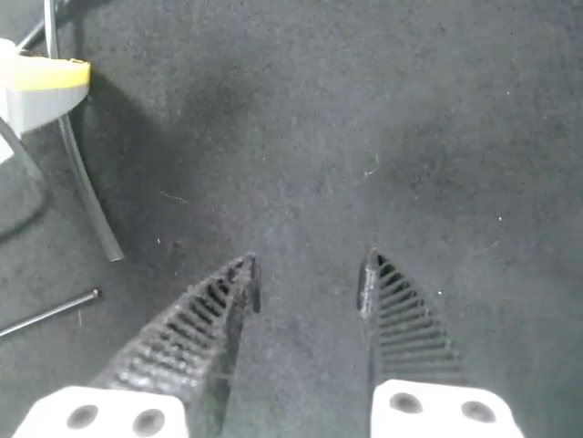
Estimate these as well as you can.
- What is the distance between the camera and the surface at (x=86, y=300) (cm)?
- 20.5 cm
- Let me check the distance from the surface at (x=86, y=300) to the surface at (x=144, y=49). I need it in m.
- 0.124 m
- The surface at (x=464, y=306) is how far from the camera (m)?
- 0.183 m
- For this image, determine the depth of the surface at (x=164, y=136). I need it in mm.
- 196 mm
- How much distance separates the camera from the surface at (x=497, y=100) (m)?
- 0.177 m
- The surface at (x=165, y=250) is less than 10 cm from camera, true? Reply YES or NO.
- NO
